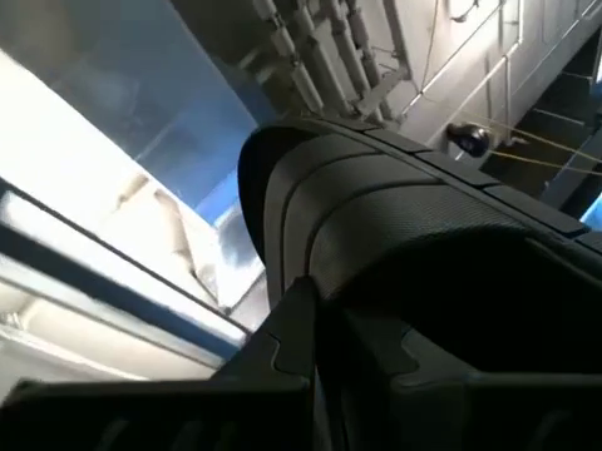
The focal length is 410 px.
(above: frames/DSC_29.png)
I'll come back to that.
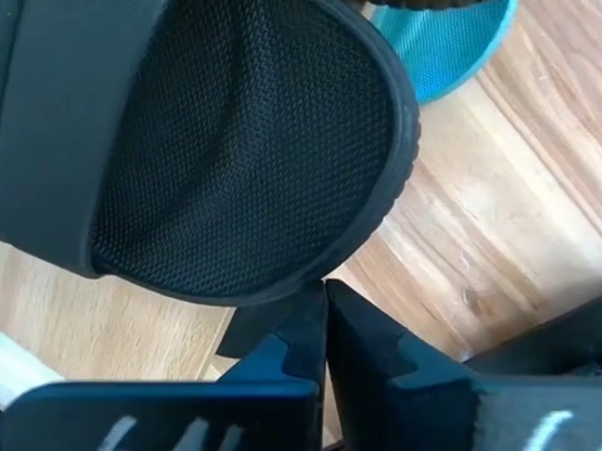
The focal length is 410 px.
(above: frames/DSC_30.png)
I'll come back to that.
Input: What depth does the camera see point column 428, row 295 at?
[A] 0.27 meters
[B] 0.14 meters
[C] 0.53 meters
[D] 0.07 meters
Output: [A]
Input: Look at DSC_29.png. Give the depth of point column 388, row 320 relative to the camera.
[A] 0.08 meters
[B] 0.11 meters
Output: [A]
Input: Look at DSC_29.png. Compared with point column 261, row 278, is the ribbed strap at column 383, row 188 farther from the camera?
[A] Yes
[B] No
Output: [B]
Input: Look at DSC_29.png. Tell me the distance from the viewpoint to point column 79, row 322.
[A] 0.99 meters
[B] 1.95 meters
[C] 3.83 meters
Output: [B]
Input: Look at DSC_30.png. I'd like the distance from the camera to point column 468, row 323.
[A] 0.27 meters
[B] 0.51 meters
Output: [A]
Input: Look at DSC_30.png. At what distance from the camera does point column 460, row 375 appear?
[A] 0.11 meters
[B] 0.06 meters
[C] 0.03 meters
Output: [B]
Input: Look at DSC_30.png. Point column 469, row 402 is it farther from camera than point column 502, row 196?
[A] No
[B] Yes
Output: [A]
